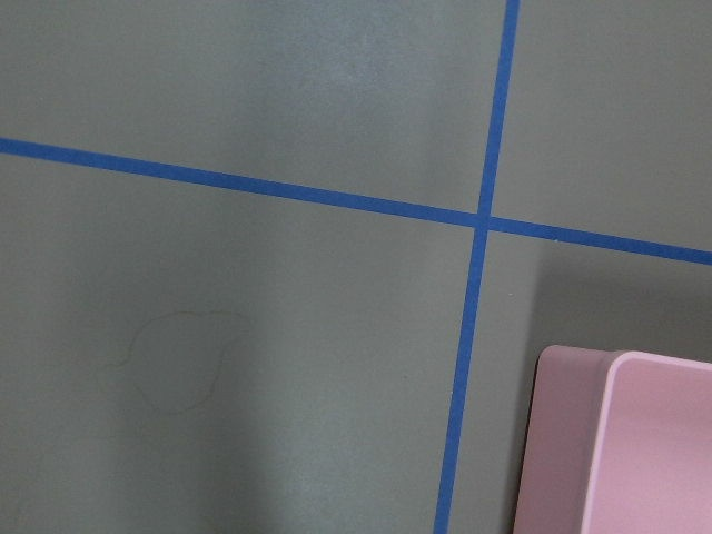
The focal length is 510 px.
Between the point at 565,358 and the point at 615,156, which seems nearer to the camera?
the point at 565,358

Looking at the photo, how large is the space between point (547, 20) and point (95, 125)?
32.8cm

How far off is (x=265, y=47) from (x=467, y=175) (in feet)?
0.55

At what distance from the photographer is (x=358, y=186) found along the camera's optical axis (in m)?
0.36

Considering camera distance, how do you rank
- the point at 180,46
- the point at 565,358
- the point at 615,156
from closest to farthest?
the point at 565,358, the point at 180,46, the point at 615,156

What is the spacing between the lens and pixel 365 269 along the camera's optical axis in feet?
1.18

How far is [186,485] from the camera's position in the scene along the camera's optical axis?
1.130 feet

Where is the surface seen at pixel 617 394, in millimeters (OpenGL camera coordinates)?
(188, -93, -370)

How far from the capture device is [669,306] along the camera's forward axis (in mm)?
380

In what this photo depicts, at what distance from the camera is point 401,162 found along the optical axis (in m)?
0.36

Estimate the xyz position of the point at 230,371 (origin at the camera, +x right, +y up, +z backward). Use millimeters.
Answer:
(-86, -72, -349)

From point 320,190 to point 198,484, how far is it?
0.707 feet

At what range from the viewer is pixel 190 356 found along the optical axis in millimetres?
346

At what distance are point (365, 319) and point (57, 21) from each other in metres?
0.29

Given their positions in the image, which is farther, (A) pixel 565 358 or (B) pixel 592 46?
(B) pixel 592 46

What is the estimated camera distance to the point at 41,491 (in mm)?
335

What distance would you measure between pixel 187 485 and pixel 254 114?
25.6 cm

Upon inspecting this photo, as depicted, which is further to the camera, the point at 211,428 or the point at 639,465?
the point at 639,465

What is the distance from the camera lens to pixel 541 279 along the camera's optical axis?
371 mm

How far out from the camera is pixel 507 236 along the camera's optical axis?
1.212 ft

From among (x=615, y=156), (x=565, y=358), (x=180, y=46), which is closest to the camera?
(x=565, y=358)

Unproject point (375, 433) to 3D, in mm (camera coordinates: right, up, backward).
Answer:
(13, -117, -357)

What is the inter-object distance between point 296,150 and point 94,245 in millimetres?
149
